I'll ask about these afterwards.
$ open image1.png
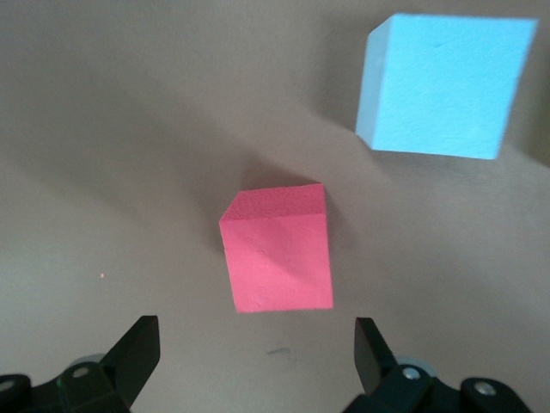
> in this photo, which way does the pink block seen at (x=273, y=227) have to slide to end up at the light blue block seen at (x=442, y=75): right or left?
Right
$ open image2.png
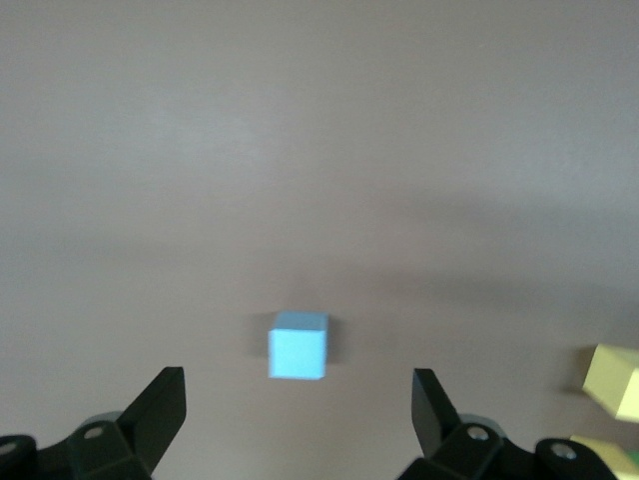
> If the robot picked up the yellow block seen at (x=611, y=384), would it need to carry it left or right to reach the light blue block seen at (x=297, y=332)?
Left
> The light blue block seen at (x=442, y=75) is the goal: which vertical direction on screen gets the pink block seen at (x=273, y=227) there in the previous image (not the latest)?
Up
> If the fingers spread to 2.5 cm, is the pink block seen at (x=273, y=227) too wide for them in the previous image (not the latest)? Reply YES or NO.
YES
